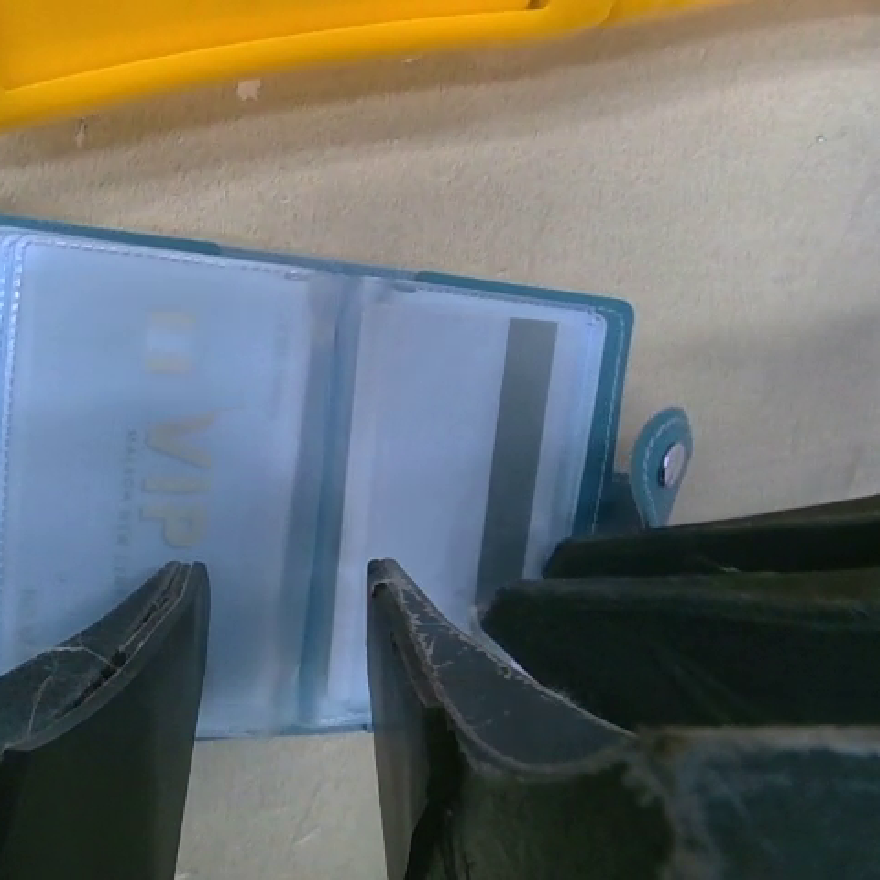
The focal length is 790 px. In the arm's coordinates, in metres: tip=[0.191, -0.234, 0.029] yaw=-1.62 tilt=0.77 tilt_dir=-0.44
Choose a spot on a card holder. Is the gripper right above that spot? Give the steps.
Card holder: at (270, 459)
Spot straight below the gripper: (256, 555)
Gap right in the picture ≈ 0.003 m
Gap up in the picture ≈ 0.021 m
Picture right, in the arm's axes = (cos(yaw), sin(yaw)) = (cos(-1.62), sin(-1.62)) = (-0.049, -0.999)
Picture up, in the arm's axes = (-sin(yaw), cos(yaw)) = (0.999, -0.049)
Move = gap right × picture right + gap up × picture up = 0.003 × (-0.049, -0.999) + 0.021 × (0.999, -0.049) = (0.021, -0.004) m
Target = tip + move = (0.191, -0.234) + (0.021, -0.004) = (0.212, -0.238) m
Distance to move = √(0.021² + (-0.004)²) = 0.021 m
Lined up (within 0.02 m)? 0.021 ≥ 0.02, so no
